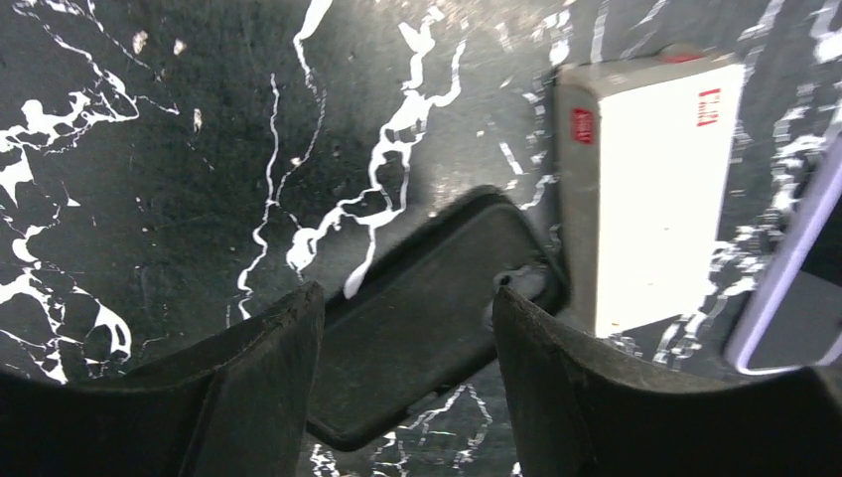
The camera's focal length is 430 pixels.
gripper to the lavender phone case near (775, 277): go left or go right?
right
from the fingertips, is the black phone case near (407, 343) under 6 inches away
Reply YES or NO.
YES
is the white box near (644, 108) left of the jaws
Reply YES or NO.
NO
From the fingertips, how far forward (along the gripper axis) is the lavender phone case near (775, 277)? Report lengths in inches.
2.2
